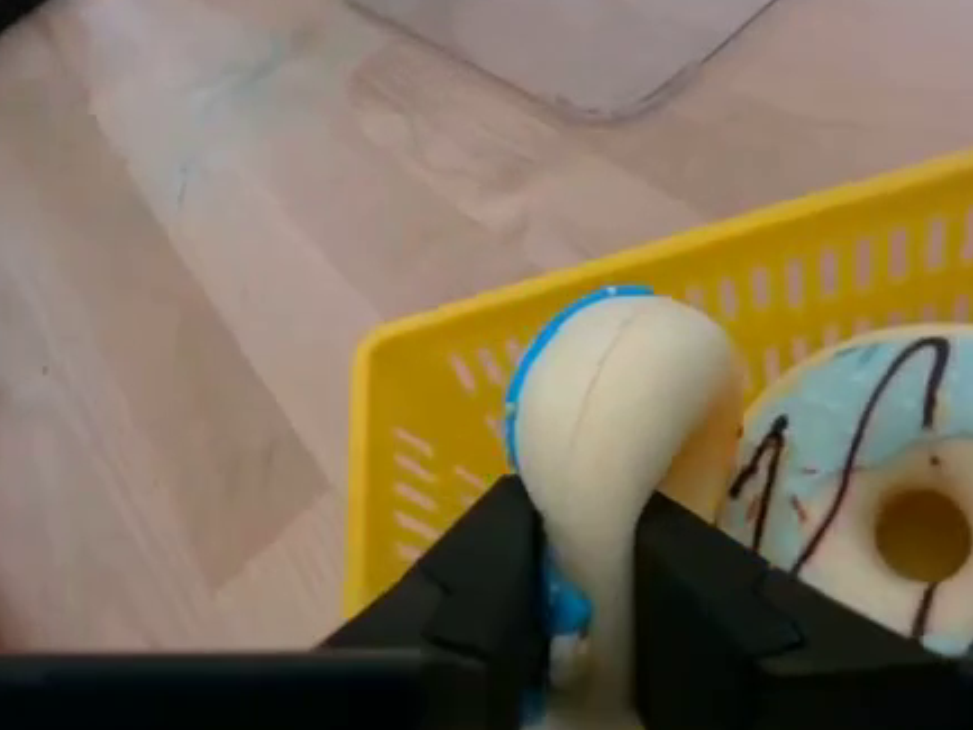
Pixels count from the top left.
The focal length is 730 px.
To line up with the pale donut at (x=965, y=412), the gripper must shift right.
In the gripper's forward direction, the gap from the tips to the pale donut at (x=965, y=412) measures 0.019 meters.
